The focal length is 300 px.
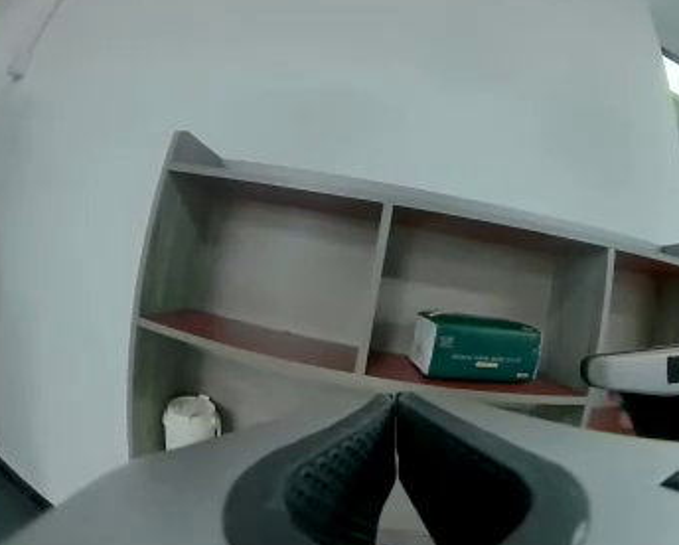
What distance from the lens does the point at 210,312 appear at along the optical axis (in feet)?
1.61

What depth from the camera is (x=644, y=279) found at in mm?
378

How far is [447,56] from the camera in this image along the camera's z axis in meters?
0.45

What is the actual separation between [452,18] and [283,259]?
0.58m

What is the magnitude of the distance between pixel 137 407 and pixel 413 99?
0.65 metres

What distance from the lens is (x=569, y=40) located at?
41.4 centimetres

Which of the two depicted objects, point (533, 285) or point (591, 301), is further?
point (533, 285)

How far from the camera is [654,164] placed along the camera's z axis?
0.39m

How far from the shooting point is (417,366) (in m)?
0.39

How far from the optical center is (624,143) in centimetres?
39.8

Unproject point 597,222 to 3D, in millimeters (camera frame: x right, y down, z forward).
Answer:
(453, -85, 406)

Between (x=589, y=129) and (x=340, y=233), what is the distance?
516mm

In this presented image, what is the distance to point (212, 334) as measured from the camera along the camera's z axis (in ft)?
1.25

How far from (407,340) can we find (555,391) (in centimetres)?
22.5

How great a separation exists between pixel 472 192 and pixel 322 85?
1.071 feet

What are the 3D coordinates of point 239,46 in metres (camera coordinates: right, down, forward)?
(-0.216, -0.449, 0.506)

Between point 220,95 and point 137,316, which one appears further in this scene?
point 220,95

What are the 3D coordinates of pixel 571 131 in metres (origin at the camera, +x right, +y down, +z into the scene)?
(0.424, -0.262, 0.415)

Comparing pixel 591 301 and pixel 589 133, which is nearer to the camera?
pixel 591 301

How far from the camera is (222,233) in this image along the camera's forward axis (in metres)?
0.49

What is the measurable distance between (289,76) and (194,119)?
0.646ft
